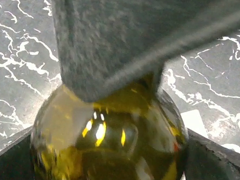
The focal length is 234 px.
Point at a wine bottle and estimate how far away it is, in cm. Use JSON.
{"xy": [107, 161], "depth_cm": 9.6}
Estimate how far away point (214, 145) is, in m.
0.111
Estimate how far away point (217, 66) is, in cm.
30.6
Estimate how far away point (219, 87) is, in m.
0.298
